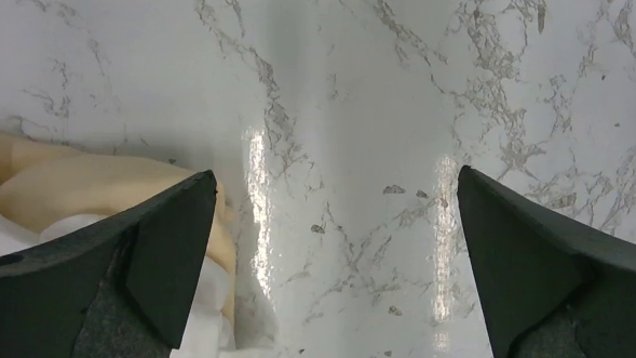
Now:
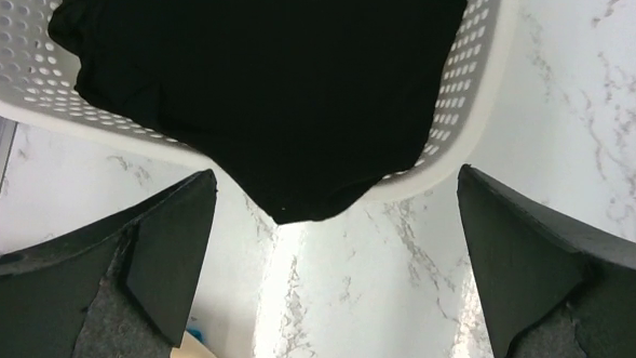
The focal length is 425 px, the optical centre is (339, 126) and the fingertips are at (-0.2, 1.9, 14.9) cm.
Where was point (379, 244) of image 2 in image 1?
[359, 32]
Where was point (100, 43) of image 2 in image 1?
out of view
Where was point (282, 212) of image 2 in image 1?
out of view
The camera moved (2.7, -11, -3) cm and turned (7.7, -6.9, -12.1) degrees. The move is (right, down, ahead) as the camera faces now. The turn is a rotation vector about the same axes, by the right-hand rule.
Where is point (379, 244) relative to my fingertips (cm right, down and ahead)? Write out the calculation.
Match in image 1: (359, 32)
Lens distortion: small
Without the rotation = (359, 32) rotated by (-7.7, 6.9, 12.1) degrees = (423, 101)
Disparity in y = 101 - 244 = -143 px
Pixels from centre = 101 - 126 = -25 px
Depth = (focal length * move down - pixels from centre * move ahead) / disparity = (425 * (-11) - (-25) * (-3)) / (-143) = (-4675 - 75) / (-143) = -4750 / (-143) = 33.2 cm
Right of the camera = (x - centre x) * depth / focal length = (379 - 339) * 33.2 / 425 = 3.1 cm
Down from the camera = (y - centre y) * depth / focal length = (244 - 126) * 33.2 / 425 = 9.2 cm
From the fingertips = (right, down, depth) - fingertips = (3.1, 9.2, 33.2) - (-0.2, 1.9, 14.9) = (3.3, 7.3, 18.3) cm
If I closed now, would that point be between the fingertips? no
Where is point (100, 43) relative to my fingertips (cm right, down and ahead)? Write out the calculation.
Match in image 1: out of view, so can't triangulate
Depth by eye ~ 31.6 cm
Right of the camera ~ -18.0 cm
Down from the camera ~ -6.2 cm
From the fingertips = (right, down, depth) - fingertips = (-18.0, -6.2, 31.6) - (-0.2, 1.9, 14.9) = (-17.8, -8.1, 16.7) cm
If I closed now, would that point be between the fingertips? no
